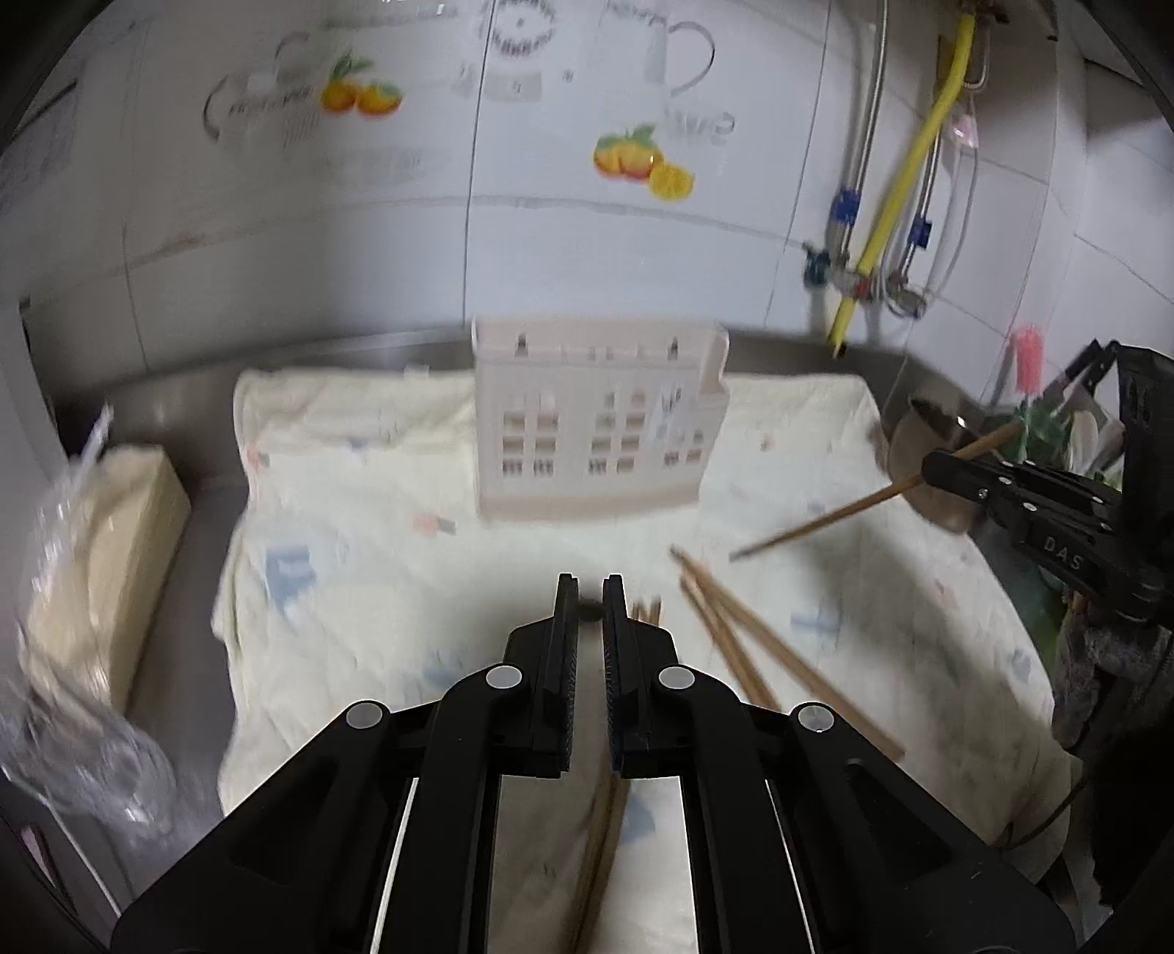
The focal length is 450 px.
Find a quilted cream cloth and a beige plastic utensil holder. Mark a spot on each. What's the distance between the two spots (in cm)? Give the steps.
Quilted cream cloth: pixel (353, 558), depth ≈ 28.8 cm
Beige plastic utensil holder: pixel (595, 419), depth ≈ 30.2 cm
Difference in the image plane ≈ 19.9 cm
Depth difference = 30.2 - 28.8 = 1.4 cm
Straight-line distance = √(difference in the image plane² + depth difference²) = √(19.9² + 1.4²) = 19.9 cm
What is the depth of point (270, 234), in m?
0.254
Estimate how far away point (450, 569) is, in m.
0.303
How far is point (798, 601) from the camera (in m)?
0.317
